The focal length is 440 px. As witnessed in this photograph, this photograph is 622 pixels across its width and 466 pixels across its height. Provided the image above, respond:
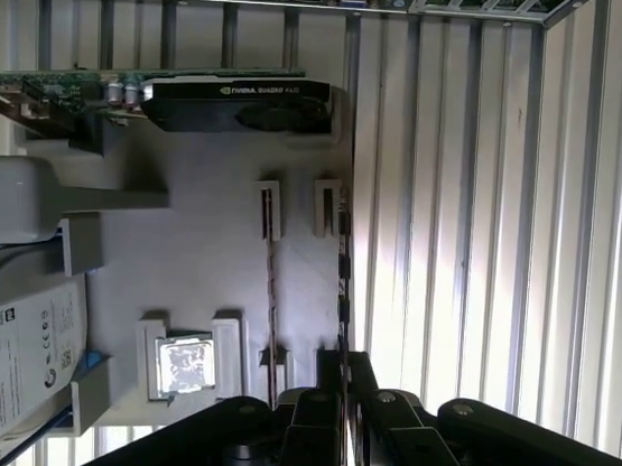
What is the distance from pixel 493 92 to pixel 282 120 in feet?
0.463

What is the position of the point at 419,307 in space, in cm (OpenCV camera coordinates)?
(7.1, 4.9, 29.0)

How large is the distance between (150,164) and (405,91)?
0.544 ft

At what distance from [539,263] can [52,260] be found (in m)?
0.298

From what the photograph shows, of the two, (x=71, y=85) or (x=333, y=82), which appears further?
(x=333, y=82)

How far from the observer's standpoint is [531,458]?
88mm

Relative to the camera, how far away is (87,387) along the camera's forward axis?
0.262 meters

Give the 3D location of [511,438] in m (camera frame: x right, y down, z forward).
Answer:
(0.043, 0.044, 0.094)

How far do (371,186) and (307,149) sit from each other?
0.047 metres

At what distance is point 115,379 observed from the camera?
0.288 meters

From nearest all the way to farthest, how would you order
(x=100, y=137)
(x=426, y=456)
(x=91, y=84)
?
(x=426, y=456)
(x=91, y=84)
(x=100, y=137)

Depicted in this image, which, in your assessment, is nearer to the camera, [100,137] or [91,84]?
[91,84]

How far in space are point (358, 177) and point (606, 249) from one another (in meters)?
0.172

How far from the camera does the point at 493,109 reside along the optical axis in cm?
27.9

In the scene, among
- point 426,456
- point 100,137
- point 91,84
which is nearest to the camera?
point 426,456

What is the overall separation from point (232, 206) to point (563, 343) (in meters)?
0.236

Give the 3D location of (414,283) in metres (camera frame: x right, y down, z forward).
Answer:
(0.067, 0.033, 0.289)

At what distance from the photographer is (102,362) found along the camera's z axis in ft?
0.920

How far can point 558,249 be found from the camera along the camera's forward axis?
28.8 cm

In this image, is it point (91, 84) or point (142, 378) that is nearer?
point (91, 84)

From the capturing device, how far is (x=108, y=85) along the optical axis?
0.671 feet

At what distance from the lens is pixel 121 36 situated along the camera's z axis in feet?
0.899

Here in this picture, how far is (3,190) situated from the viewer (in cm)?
14.2
